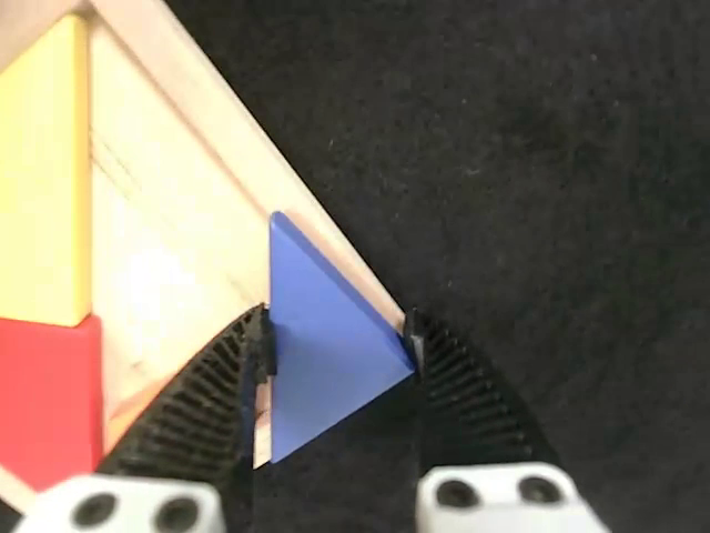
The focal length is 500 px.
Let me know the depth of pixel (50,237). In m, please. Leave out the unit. 0.118
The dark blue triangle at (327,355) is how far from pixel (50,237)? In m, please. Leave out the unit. 0.071
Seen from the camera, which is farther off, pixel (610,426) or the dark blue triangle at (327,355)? pixel (610,426)
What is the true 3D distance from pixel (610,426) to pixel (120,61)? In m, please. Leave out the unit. 0.166
